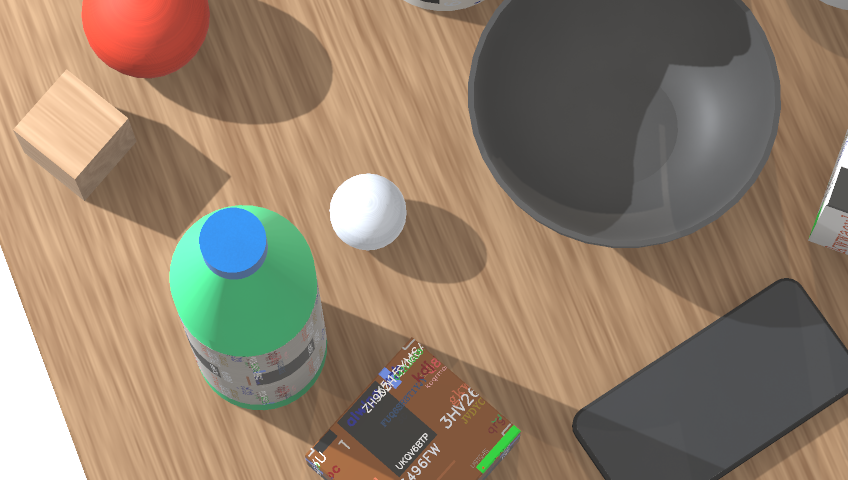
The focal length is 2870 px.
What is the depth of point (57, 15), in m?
1.534
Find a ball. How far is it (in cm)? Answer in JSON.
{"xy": [368, 212], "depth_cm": 146.5}
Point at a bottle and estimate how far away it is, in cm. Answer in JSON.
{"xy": [250, 306], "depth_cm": 131.1}
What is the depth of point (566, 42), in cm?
151.6
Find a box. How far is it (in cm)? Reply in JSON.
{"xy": [414, 427], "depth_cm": 144.9}
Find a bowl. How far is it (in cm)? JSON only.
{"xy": [624, 113], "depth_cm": 151.5}
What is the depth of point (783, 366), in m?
1.476
